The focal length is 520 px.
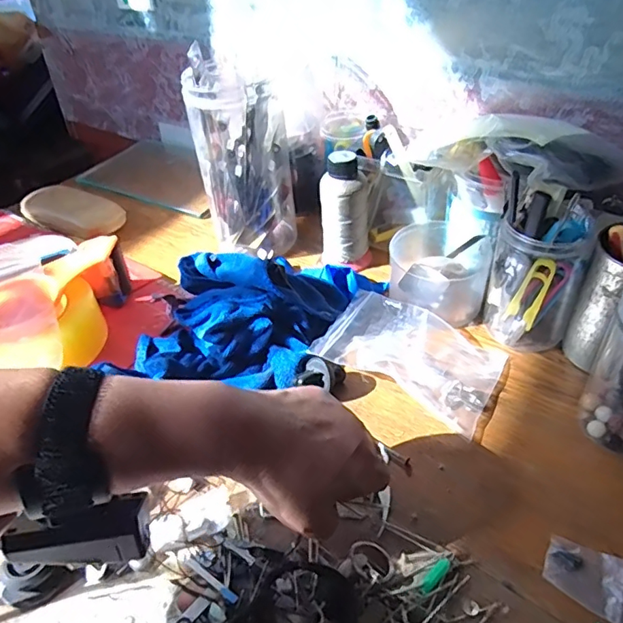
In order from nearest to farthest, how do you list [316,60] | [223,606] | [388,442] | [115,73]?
[223,606]
[388,442]
[316,60]
[115,73]

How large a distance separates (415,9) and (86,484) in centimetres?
54.3

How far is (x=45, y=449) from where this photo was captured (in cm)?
23.4

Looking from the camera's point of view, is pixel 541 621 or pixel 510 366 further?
pixel 510 366

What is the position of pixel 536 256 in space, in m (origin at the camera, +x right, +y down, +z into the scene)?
(0.182, -0.044, 0.421)

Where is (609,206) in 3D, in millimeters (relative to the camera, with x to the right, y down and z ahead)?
(286, -101, 500)

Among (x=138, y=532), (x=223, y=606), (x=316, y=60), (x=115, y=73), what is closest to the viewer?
(x=138, y=532)

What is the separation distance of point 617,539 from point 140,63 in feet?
2.752

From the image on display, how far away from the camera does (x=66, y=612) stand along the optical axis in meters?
0.319

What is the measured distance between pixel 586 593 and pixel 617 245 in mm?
255

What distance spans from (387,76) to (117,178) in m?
0.448

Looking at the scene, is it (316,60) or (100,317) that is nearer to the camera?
(100,317)

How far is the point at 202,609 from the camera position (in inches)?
12.40

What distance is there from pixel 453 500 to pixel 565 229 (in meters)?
0.233

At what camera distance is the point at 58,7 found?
84.9cm

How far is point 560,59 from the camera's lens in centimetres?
49.6

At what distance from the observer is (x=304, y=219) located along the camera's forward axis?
0.677m

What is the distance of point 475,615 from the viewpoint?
0.309 m

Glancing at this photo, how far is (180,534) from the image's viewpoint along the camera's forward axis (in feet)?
1.150

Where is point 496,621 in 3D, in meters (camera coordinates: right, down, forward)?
(0.109, 0.182, 0.307)

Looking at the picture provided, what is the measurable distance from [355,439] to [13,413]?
17.8 cm

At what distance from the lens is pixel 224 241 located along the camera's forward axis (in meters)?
0.606
